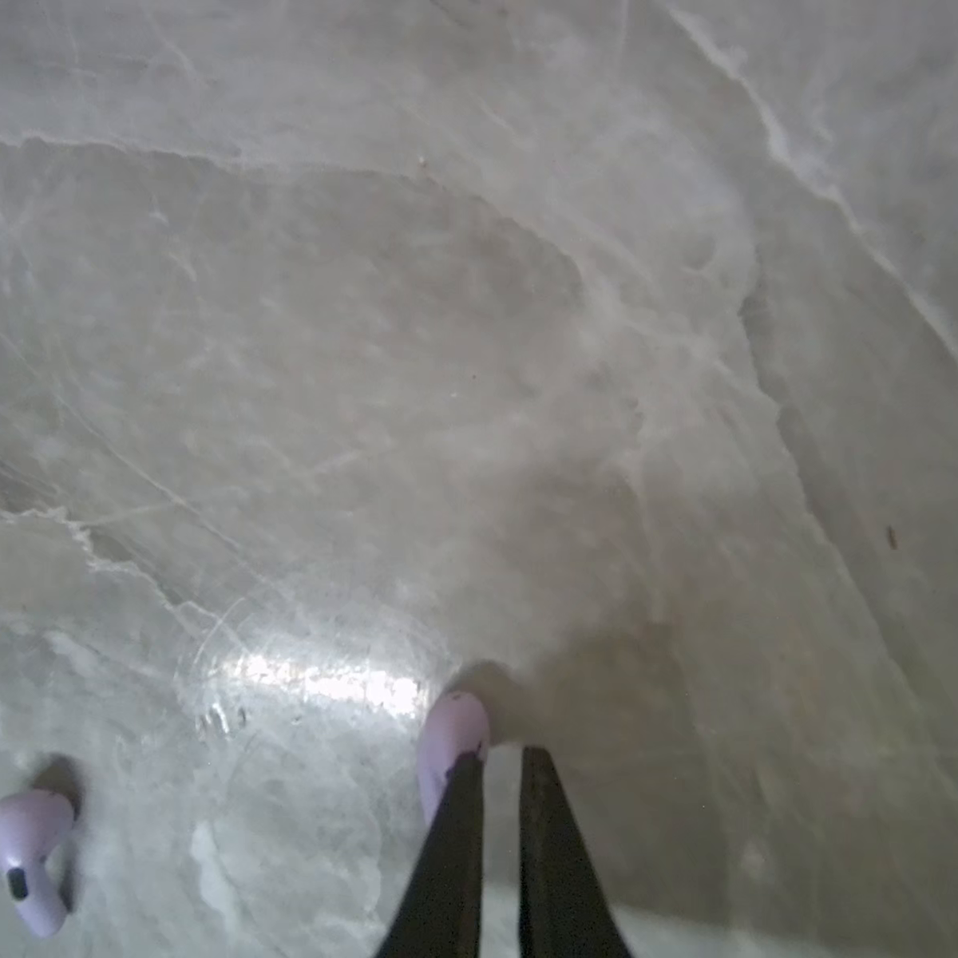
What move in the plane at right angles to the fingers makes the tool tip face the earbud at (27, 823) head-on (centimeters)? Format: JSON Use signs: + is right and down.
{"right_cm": -10.0, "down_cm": 2.5}
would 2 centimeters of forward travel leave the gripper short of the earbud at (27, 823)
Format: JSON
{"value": false}
